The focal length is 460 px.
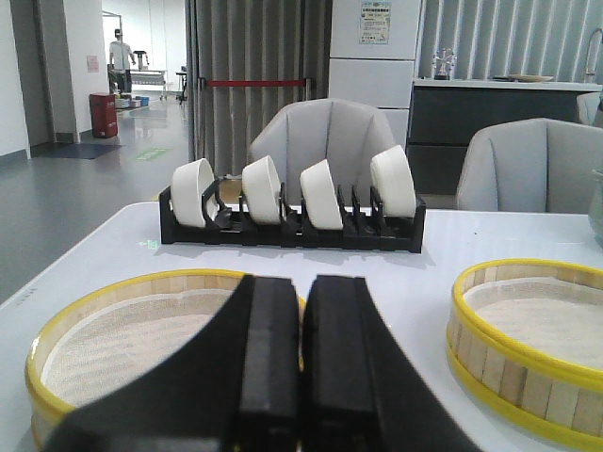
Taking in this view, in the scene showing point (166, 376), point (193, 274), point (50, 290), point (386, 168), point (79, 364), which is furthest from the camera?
point (386, 168)

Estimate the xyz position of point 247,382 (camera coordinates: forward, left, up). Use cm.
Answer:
(7.6, 0.9, -2.9)

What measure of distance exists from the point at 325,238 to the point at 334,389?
633 mm

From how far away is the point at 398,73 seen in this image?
3.186 metres

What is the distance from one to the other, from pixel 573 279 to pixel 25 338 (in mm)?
587

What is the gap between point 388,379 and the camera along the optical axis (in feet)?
0.256

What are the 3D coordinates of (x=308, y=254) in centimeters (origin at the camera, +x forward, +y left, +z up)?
(69.2, -0.9, -7.4)

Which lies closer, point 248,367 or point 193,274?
point 248,367

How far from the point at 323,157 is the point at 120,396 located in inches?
60.32

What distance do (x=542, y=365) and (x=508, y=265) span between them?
191 millimetres

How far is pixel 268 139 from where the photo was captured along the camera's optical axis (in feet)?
4.966

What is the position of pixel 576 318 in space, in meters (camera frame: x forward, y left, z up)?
(0.482, -0.283, -0.117)

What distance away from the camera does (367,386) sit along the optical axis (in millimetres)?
76

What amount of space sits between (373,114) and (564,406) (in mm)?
1263

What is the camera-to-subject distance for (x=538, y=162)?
43.00 inches

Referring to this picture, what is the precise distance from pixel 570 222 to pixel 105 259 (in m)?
0.816

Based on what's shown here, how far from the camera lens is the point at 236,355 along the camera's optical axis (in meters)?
0.082

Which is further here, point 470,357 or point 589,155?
point 589,155

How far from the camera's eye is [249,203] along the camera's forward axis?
71.3 cm

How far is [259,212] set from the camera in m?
0.714

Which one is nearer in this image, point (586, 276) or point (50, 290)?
point (586, 276)

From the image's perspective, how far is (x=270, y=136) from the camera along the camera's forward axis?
4.990ft

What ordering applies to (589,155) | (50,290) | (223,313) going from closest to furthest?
(223,313), (50,290), (589,155)
